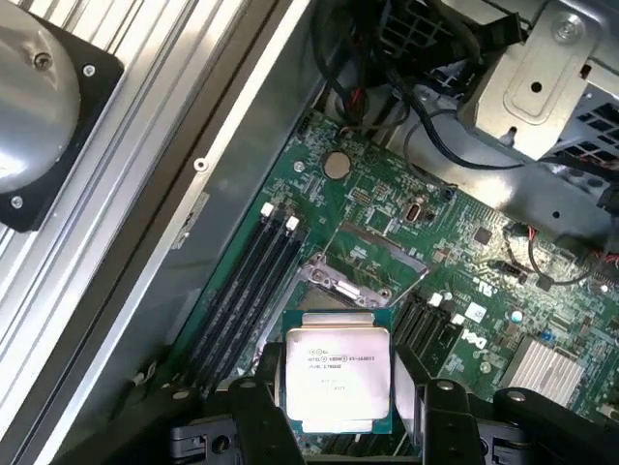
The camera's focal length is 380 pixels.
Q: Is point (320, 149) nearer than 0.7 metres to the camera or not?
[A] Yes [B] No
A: A
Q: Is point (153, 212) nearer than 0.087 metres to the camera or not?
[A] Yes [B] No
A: B
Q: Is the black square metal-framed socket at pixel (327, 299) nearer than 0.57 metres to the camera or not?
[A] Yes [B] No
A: A
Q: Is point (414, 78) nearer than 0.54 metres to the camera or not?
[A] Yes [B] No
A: A
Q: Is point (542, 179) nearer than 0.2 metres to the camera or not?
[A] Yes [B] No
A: B
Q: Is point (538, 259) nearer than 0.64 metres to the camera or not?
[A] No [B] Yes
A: B
